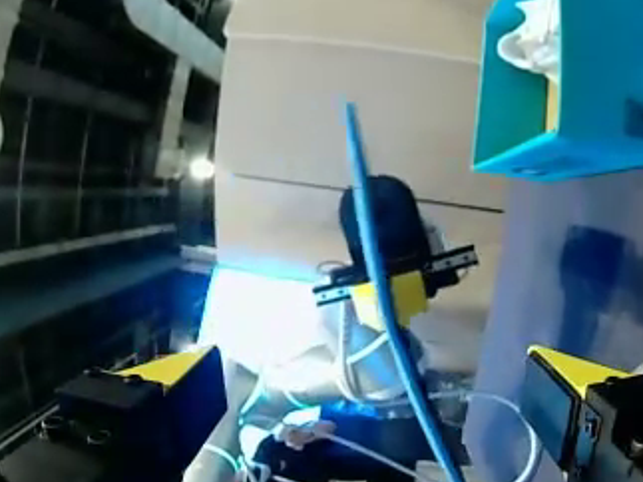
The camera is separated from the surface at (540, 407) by 10 centimetres.
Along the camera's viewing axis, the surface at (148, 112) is 495 centimetres out.
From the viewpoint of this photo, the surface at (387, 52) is 171 centimetres away.
